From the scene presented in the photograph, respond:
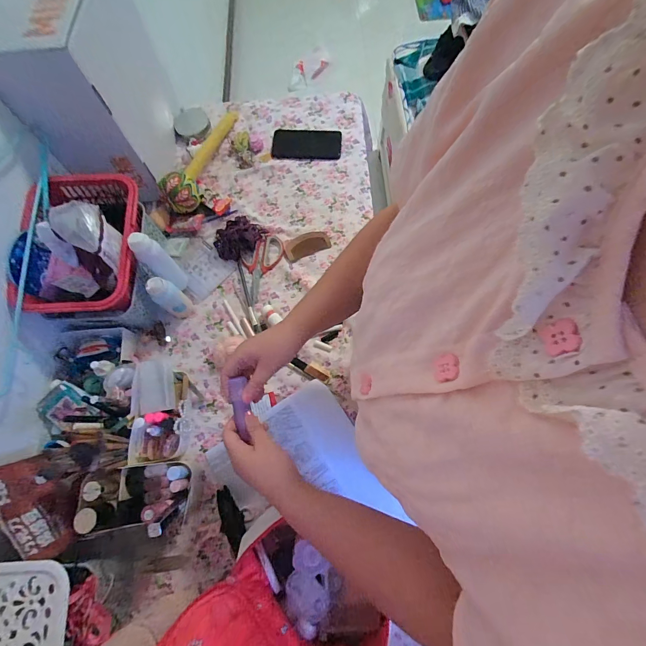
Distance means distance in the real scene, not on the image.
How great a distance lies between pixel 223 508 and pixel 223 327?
1.009 ft

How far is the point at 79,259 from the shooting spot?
548 millimetres

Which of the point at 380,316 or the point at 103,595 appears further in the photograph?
the point at 103,595

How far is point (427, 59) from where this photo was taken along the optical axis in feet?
3.559

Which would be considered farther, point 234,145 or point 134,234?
point 234,145

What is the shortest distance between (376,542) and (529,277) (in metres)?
0.278

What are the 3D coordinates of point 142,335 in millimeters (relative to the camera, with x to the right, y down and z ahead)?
(-343, 24, 628)

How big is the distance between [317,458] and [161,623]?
0.282m

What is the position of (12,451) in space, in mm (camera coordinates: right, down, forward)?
(-473, 196, 505)

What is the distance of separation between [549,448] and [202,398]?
1.815 feet

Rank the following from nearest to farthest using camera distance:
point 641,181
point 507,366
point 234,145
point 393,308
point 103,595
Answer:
point 641,181 < point 507,366 < point 393,308 < point 103,595 < point 234,145

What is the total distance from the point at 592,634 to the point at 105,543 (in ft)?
1.903

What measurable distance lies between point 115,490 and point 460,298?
21.74 inches

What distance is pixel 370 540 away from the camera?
0.310 meters

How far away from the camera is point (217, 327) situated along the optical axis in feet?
2.074

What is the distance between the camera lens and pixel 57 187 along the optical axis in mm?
563

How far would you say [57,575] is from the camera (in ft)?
1.202

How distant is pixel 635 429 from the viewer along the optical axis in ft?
0.365

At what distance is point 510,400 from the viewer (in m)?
0.167

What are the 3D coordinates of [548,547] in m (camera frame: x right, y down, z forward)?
(0.099, 0.098, 0.145)

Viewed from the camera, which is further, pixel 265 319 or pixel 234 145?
pixel 234 145

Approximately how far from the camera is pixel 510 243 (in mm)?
174

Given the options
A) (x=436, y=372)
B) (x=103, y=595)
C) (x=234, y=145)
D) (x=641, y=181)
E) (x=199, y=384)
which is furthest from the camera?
(x=234, y=145)
